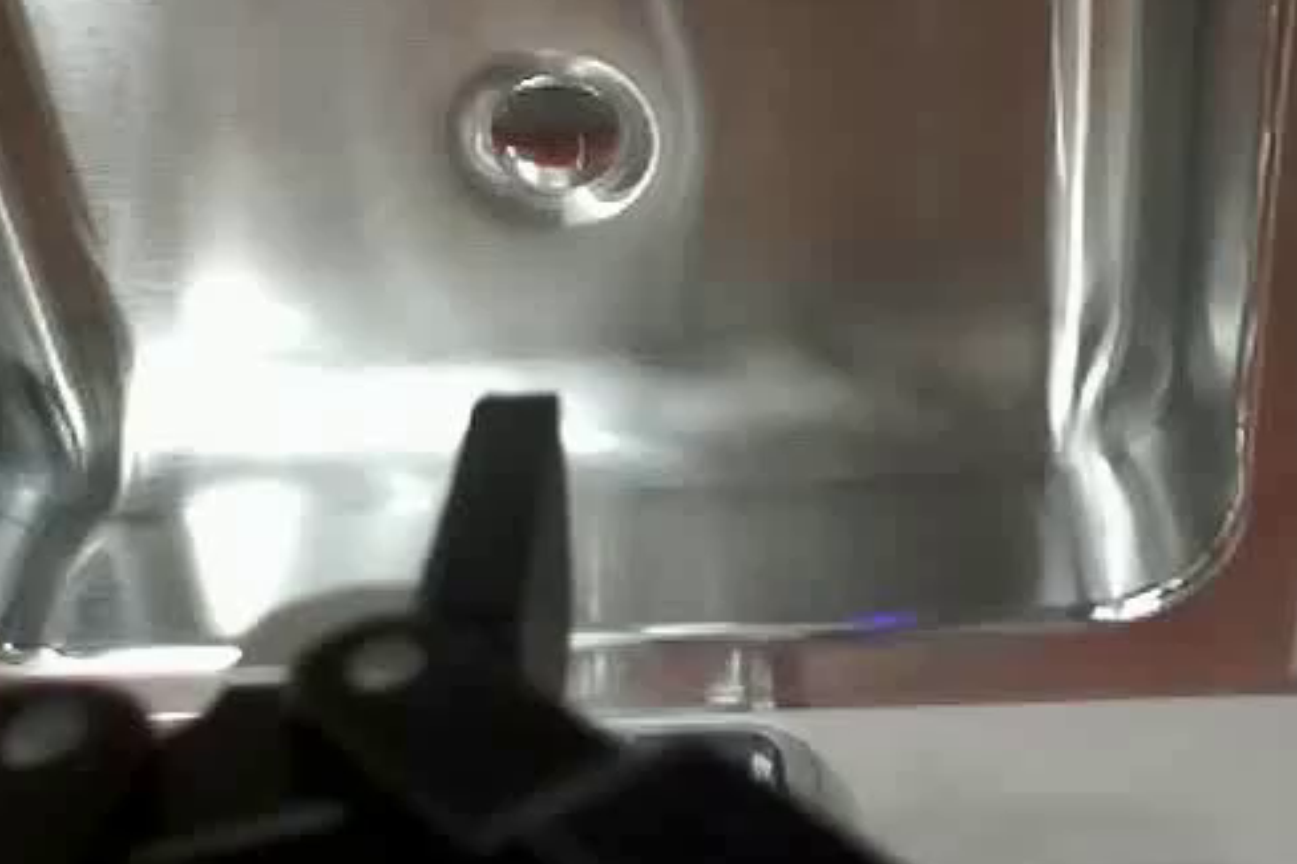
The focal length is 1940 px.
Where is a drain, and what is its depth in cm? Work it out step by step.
Pixel: (556, 131)
Edges: (455, 140), (655, 140)
Apparent span = 655 − 455 = 200 px
Physical span ≈ 6.6 cm
Distance = focal length × physical span ÷ apparent span = 1940 × 6.6 ÷ 200 = 64.0 cm
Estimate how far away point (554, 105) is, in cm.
63.1
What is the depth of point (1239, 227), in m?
0.539
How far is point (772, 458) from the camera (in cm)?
67.5
